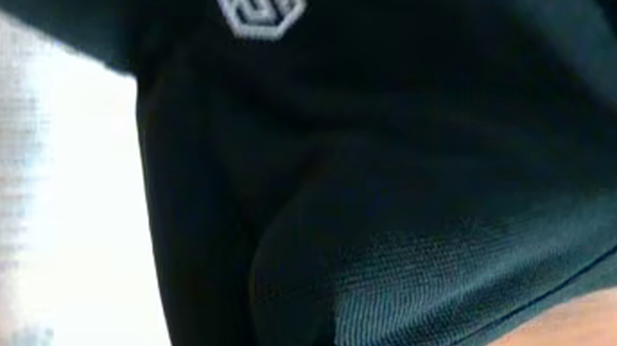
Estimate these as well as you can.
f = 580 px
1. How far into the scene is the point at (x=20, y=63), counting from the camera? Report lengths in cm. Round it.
Maybe 18 cm.
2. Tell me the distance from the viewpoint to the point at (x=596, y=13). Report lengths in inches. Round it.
Its depth is about 9 in.
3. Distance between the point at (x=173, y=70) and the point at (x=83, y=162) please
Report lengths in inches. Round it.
roughly 2 in
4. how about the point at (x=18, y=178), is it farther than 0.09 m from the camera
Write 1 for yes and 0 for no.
1
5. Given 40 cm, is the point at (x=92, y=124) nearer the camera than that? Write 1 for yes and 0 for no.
1
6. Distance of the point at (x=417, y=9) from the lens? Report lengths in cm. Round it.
About 19 cm.
